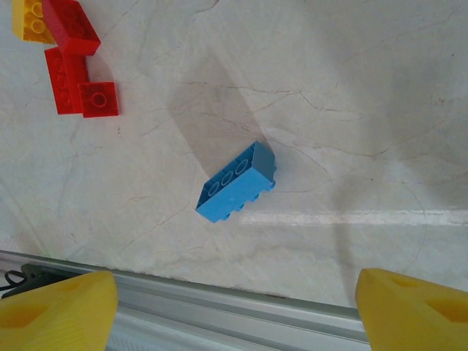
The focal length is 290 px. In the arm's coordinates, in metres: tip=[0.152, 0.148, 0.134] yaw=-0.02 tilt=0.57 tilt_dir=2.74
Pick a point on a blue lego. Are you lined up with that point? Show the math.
Blue lego: at (235, 182)
Where the gripper would land: (327, 186)
Gap right in the image ≈ -0.051 m
Gap up in the image ≈ 0.005 m
Image right, in the arm's axes = (cos(yaw), sin(yaw)) = (cos(-0.02), sin(-0.02)) = (1.000, -0.020)
Image up, in the arm's axes = (-sin(yaw), cos(yaw)) = (0.020, 1.000)
Move = gap right * image right + gap up * image up = -0.051 * (1.000, -0.020) + 0.005 * (0.020, 1.000) = (-0.051, 0.006) m
Goal = tip + move = (0.152, 0.148) + (-0.051, 0.006) = (0.101, 0.154) m
Length of the move = sqrt((-0.051)^2 + 0.006^2) = 0.051 m
Lined up (within 0.02 m)? 0.051 >= 0.02, so no
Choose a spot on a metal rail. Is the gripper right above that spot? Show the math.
Metal rail: at (220, 311)
Where the gripper would land: (327, 186)
Gap right in the image ≈ -0.094 m
Gap up in the image ≈ -0.144 m
Image right, in the arm's axes = (cos(yaw), sin(yaw)) = (cos(-0.02), sin(-0.02)) = (1.000, -0.020)
Image up, in the arm's axes = (-sin(yaw), cos(yaw)) = (0.020, 1.000)
Move = gap right * image right + gap up * image up = -0.094 * (1.000, -0.020) + (-0.144) * (0.020, 1.000) = (-0.097, -0.142) m
Goal = tip + move = (0.152, 0.148) + (-0.097, -0.142) = (0.055, 0.006) m
Length of the move = sqrt((-0.097)^2 + (-0.142)^2) = 0.172 m
Lined up (within 0.02 m)? 0.172 >= 0.02, so no
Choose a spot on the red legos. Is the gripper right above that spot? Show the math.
Red legos: at (74, 81)
Where the gripper would land: (327, 186)
Gap right in the image ≈ -0.242 m
Gap up in the image ≈ 0.079 m
Image right, in the arm's axes = (cos(yaw), sin(yaw)) = (cos(-0.02), sin(-0.02)) = (1.000, -0.020)
Image up, in the arm's axes = (-sin(yaw), cos(yaw)) = (0.020, 1.000)
Move = gap right * image right + gap up * image up = -0.242 * (1.000, -0.020) + 0.079 * (0.020, 1.000) = (-0.240, 0.084) m
Goal = tip + move = (0.152, 0.148) + (-0.240, 0.084) = (-0.088, 0.232) m
Length of the move = sqrt((-0.240)^2 + 0.084^2) = 0.254 m
Lined up (within 0.02 m)? 0.254 >= 0.02, so no
